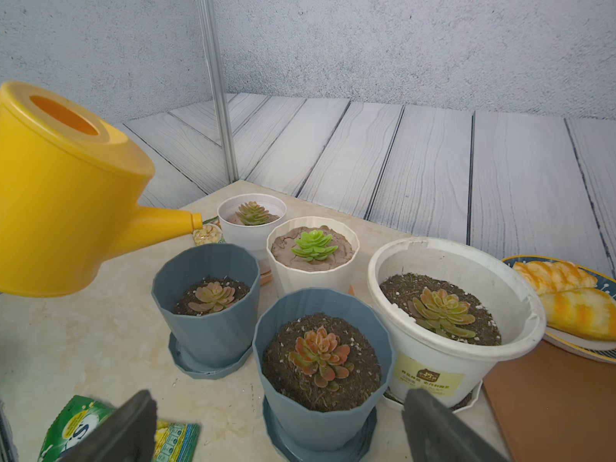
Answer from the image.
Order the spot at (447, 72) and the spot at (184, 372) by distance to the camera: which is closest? I'd say the spot at (184, 372).
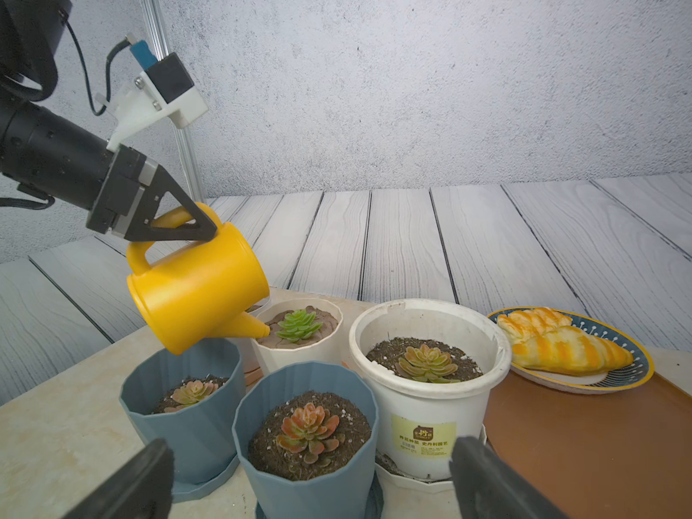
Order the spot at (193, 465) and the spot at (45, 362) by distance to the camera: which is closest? I'd say the spot at (193, 465).
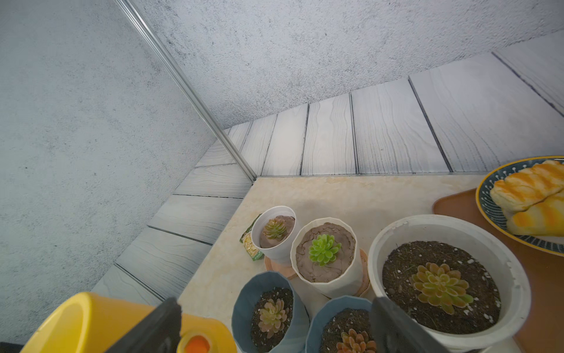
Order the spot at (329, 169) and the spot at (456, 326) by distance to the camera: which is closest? I'd say the spot at (456, 326).
